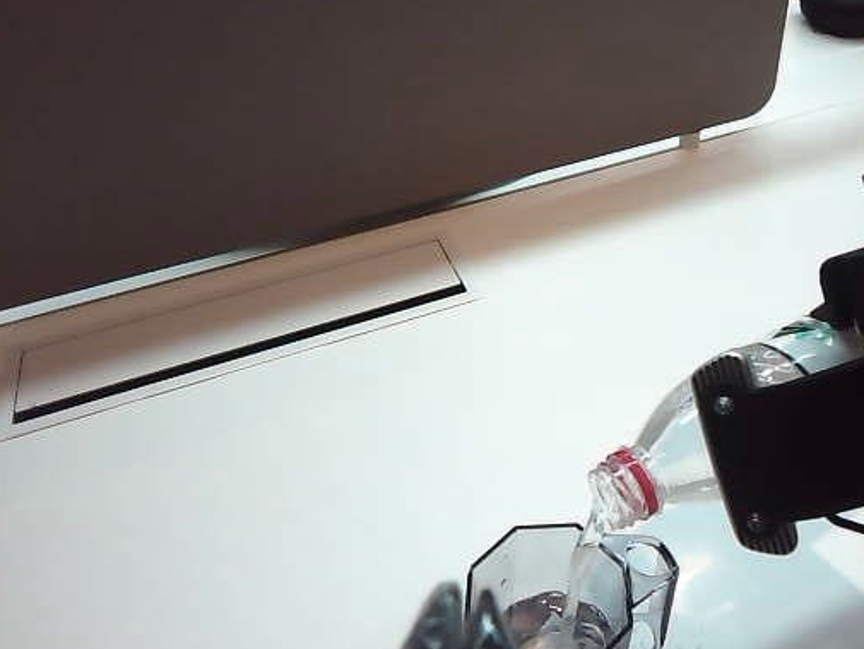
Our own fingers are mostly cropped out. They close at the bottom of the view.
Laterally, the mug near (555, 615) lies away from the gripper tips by 1.4 cm to the right.
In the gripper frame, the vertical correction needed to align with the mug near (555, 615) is 28.1 cm down.
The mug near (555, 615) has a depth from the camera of 43.3 cm.
